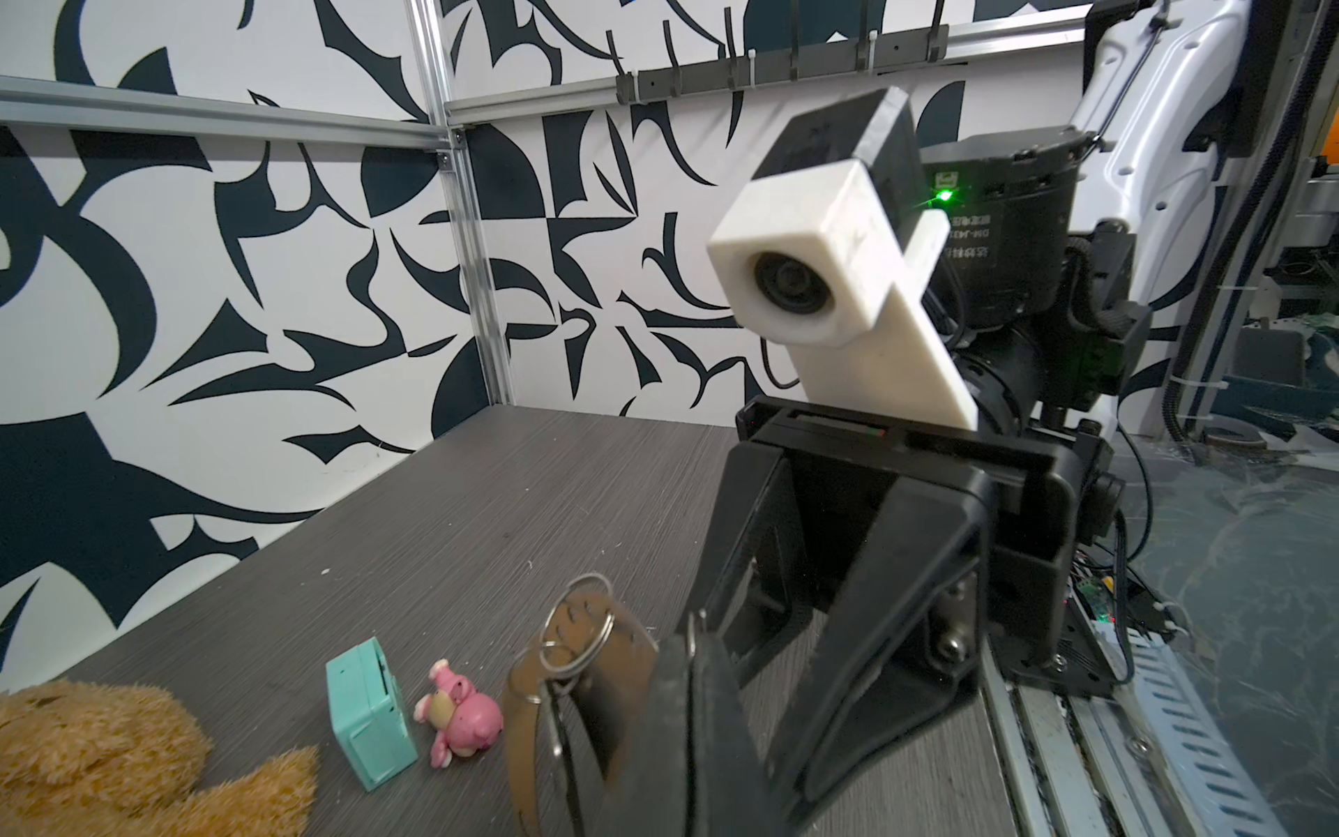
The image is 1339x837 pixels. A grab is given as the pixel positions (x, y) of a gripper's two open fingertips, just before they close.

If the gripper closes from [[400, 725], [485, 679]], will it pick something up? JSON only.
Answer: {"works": false, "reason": "finger_hits_object"}

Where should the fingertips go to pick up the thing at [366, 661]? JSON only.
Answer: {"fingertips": [[324, 744], [414, 686]]}

